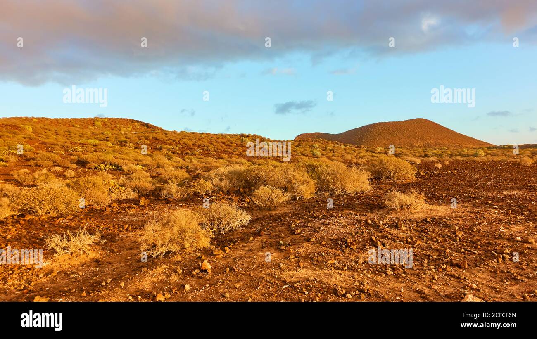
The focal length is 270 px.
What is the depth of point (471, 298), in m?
3.18
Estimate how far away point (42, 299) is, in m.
3.51
